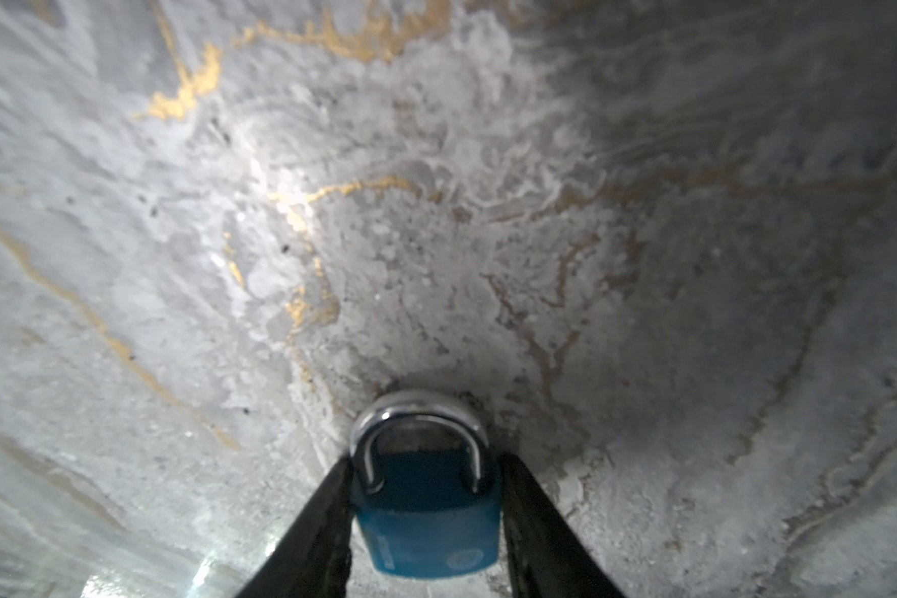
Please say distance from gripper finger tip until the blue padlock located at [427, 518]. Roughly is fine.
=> 10 mm.
